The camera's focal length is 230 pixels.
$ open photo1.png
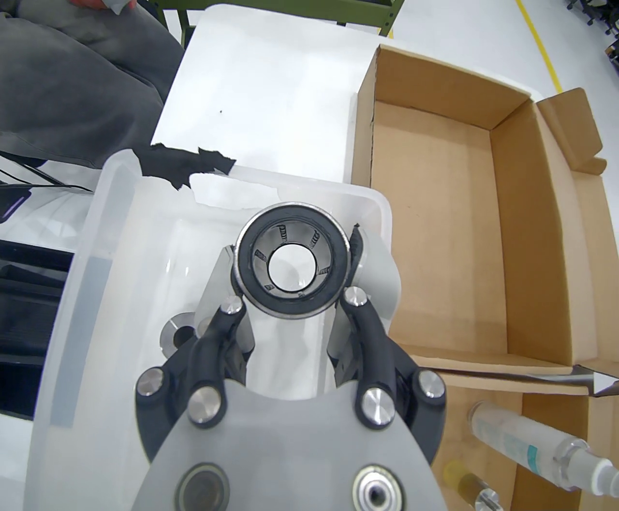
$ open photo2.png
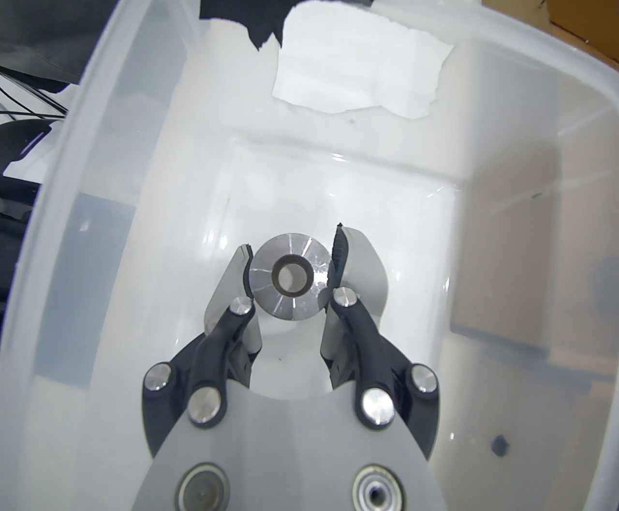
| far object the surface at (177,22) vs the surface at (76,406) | the surface at (76,406) |
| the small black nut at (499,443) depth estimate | 9.9 centimeters |
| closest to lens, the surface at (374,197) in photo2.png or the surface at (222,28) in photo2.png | the surface at (222,28) in photo2.png |
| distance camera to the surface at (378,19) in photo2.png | 7.7 centimeters |
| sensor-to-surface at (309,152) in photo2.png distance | 16.3 centimeters |
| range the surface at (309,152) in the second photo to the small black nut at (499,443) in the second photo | 19.7 centimeters |
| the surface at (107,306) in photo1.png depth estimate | 21.2 centimeters |
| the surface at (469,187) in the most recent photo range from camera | 15.9 centimeters |
